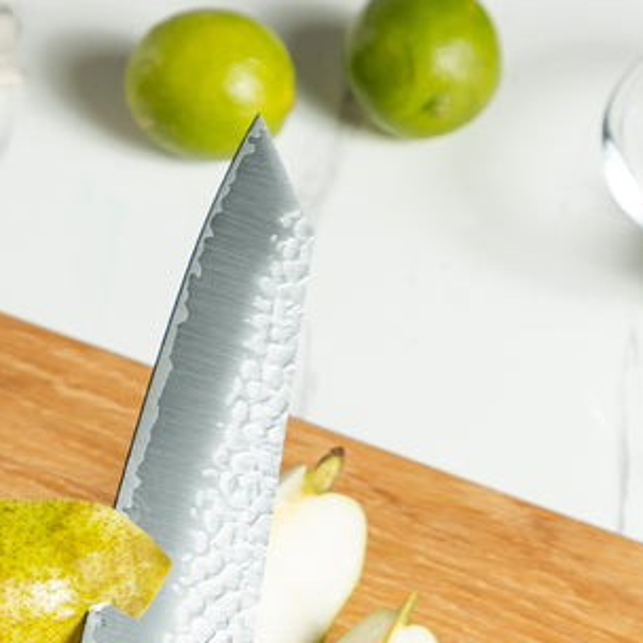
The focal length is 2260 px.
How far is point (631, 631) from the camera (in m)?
0.69
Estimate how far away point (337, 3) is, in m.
0.88
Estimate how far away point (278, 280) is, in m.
0.62
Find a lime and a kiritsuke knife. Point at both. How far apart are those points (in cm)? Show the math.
Lime: pixel (208, 81), depth ≈ 78.4 cm
Kiritsuke knife: pixel (206, 542), depth ≈ 59.2 cm
Gap across the image ≈ 16.8 cm
Depth gap = 78.4 - 59.2 = 19.2 cm
Distance = sqrt(gap across the image^2 + depth gap^2) = sqrt(16.8^2 + 19.2^2) = 25.5 cm
